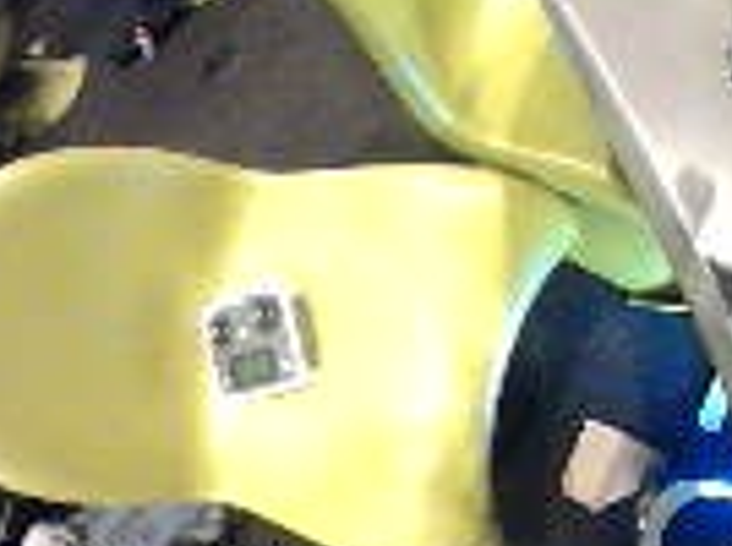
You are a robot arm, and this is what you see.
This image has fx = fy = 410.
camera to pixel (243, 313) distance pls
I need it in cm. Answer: about 55.6 cm
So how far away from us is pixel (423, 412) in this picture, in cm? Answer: about 46.8 cm
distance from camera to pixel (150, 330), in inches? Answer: about 21.0 in
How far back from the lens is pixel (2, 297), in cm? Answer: about 36.9 cm
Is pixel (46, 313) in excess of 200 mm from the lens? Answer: yep
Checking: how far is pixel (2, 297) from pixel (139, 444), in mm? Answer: about 261 mm
